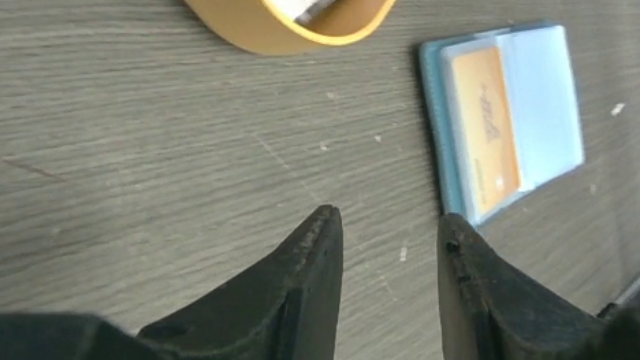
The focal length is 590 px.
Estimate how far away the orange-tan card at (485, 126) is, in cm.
32.5
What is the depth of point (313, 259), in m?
0.10
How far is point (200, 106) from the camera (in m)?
0.20
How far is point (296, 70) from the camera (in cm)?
23.9
